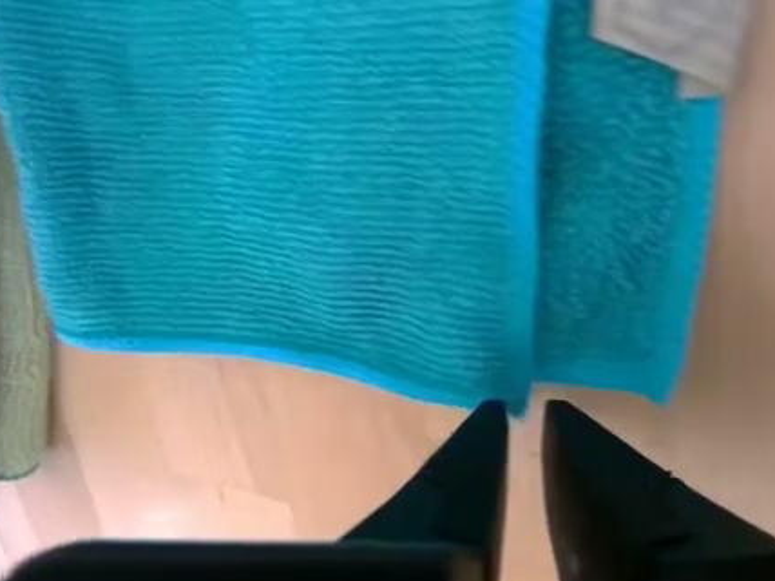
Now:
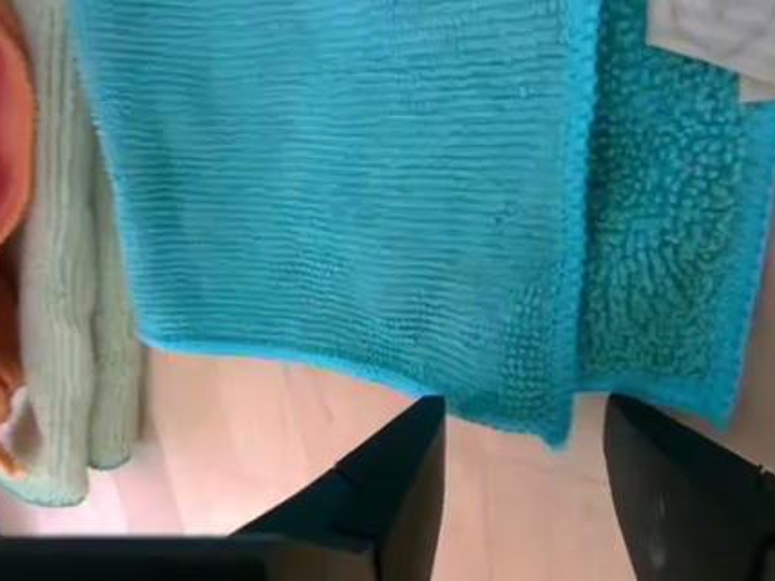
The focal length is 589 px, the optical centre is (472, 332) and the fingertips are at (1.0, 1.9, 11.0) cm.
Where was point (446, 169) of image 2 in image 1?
[392, 155]
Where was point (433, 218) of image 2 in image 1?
[380, 204]
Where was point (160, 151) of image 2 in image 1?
[72, 133]
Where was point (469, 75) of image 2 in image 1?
[416, 60]
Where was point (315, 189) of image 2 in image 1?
[250, 175]
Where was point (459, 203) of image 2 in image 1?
[406, 190]
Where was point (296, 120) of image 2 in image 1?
[227, 102]
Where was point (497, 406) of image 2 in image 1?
[455, 386]
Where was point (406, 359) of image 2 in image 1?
[356, 346]
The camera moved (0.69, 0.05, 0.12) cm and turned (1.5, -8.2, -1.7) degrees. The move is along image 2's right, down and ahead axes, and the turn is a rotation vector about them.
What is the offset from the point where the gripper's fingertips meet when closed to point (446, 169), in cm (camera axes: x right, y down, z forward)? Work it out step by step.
Match in image 1: (392, 155)
Lens distortion: small
Corrected for the turn = (392, 155) rotated by (-1.5, 8.2, 1.7) degrees = (482, 172)
Disparity in x = 482 − 446 = 36 px
Pixels from centre = 482 − 472 = 10 px
Depth = (focal length × move right − pixels from centre × move ahead) ÷ disparity = (589 × 0.69 − 10 × 0.12) ÷ 36 = (406.41 − 1.2) ÷ 36 = 405.21 ÷ 36 = 11.3 cm
Right of the camera = (x − centre x) × depth ÷ focal length = (446 − 472) × 11.3 ÷ 589 = -0.5 cm
Down from the camera = (y − centre y) × depth ÷ focal length = (169 − 332) × 11.3 ÷ 589 = -3.1 cm
From the fingertips = (right, down, depth) − fingertips = (-0.5, -3.1, 11.3) − (1.0, 1.9, 11.0) = (-1.5, -5.0, 0.3) cm
Between the fingers? no
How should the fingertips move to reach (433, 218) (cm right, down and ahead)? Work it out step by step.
Match in image 1: (380, 204)
Lens distortion: small
Corrected for the turn = (380, 204) rotated by (-1.5, 8.2, 1.7) degrees = (469, 220)
Disparity in x = 469 − 433 = 36 px
Pixels from centre = 469 − 472 = -3 px
Depth = (focal length × move right − pixels from centre × move ahead) ÷ disparity = (589 × 0.69 − (-3) × 0.12) ÷ 36 = (406.41 − (-0.36)) ÷ 36 = 406.77 ÷ 36 = 11.3 cm
Right of the camera = (x − centre x) × depth ÷ focal length = (433 − 472) × 11.3 ÷ 589 = -0.7 cm
Down from the camera = (y − centre y) × depth ÷ focal length = (218 − 332) × 11.3 ÷ 589 = -2.2 cm
From the fingertips = (right, down, depth) − fingertips = (-0.7, -2.2, 11.3) − (1.0, 1.9, 11.0) = (-1.7, -4.1, 0.3) cm
Between the fingers? no
